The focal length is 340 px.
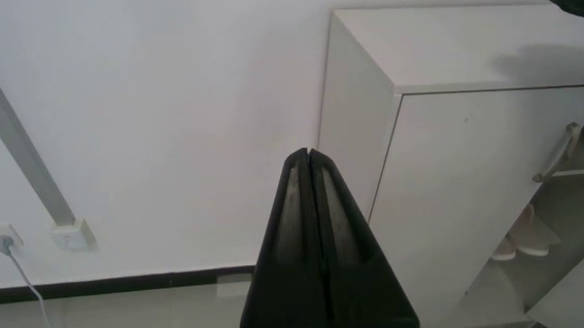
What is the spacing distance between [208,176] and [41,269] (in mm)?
491

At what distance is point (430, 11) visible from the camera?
0.488 m

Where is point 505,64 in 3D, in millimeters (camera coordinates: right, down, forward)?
(213, -100, 342)

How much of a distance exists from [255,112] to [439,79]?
1.144 feet

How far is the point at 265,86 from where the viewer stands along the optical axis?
0.572 metres

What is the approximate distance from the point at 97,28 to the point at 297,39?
0.296 meters

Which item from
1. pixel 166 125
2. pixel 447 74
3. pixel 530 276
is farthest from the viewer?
pixel 530 276

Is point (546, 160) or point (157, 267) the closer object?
point (546, 160)

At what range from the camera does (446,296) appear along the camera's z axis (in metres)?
0.616

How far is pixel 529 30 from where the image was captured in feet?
1.391

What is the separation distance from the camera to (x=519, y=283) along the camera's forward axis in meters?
0.769

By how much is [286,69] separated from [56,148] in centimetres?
43.0

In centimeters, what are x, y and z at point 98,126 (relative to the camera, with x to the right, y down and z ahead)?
(-33.4, -6.4, 56.4)

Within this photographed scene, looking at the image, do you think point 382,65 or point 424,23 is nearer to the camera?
point 382,65

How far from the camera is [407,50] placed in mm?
364

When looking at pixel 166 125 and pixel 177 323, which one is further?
pixel 177 323

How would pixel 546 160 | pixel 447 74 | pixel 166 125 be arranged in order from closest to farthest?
1. pixel 447 74
2. pixel 546 160
3. pixel 166 125

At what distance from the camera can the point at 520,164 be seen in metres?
0.401

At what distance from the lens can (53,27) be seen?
1.534 feet

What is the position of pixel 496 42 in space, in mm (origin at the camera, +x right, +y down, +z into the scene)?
(232, -138, 387)

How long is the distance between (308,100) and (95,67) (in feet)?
1.138

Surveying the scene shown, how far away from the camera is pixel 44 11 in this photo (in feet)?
1.495

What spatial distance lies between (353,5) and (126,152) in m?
0.463
